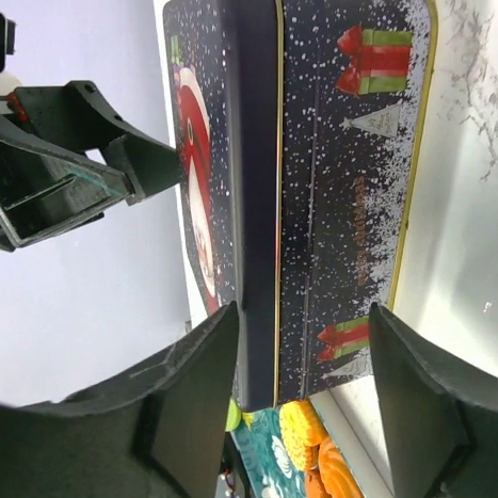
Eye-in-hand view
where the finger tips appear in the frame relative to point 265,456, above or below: above
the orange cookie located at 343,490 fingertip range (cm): 14.7
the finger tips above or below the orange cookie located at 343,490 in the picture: above
